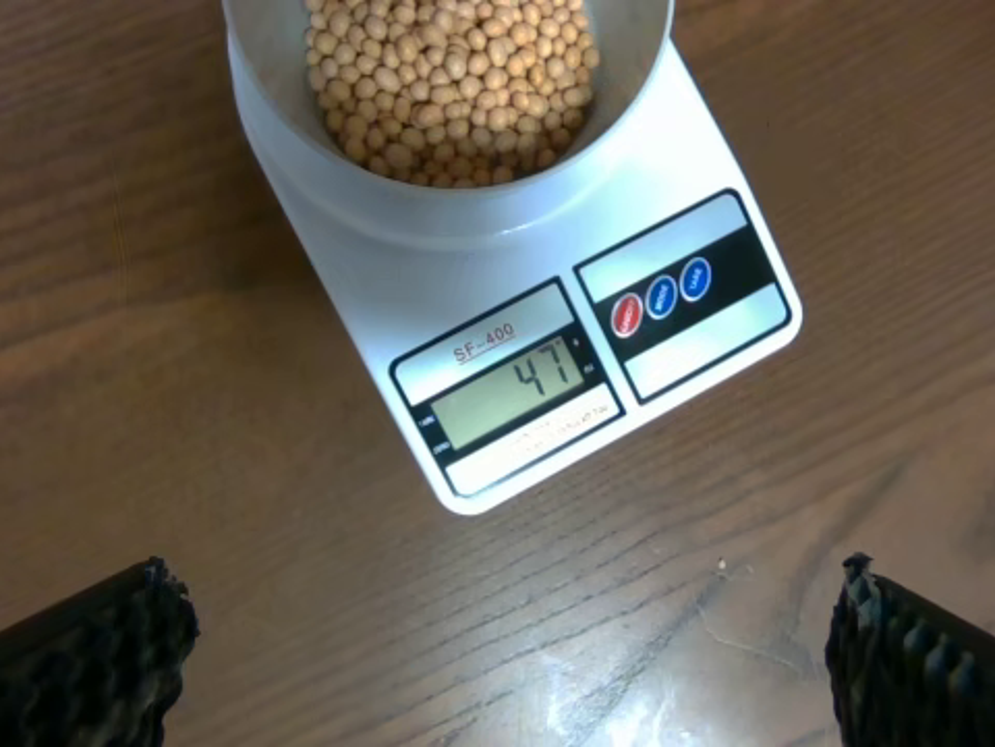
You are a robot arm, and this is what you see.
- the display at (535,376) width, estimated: 1.8 cm
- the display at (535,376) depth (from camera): 23.8 cm
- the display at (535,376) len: 5.1 cm
